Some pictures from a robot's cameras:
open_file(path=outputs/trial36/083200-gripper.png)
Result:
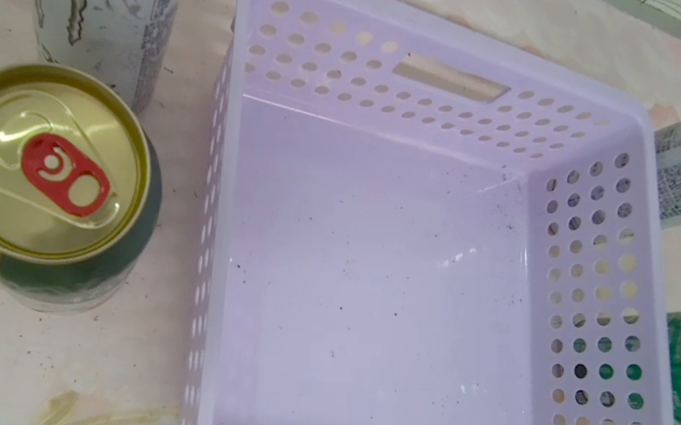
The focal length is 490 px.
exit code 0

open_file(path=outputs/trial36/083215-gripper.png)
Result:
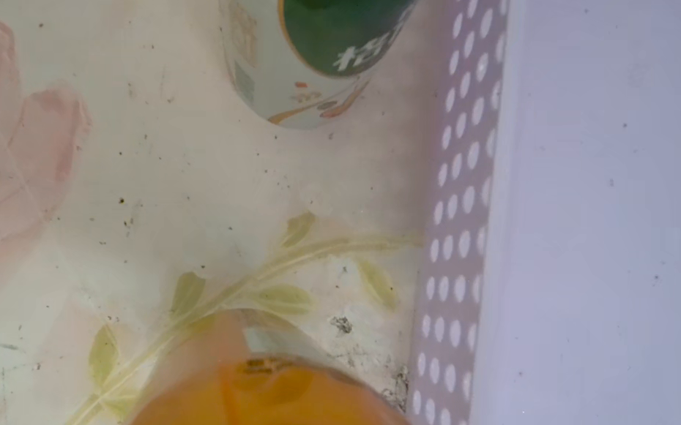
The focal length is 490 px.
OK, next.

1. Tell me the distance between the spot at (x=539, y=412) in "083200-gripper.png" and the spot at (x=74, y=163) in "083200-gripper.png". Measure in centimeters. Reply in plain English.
About 31.9 cm apart.
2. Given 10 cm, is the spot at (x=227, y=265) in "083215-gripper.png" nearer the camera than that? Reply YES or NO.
NO.
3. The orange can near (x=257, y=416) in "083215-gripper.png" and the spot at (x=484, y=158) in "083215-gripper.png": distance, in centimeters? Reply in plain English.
12.1 cm or so.
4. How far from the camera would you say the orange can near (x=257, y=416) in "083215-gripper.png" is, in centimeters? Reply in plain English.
6.6 cm from the camera.
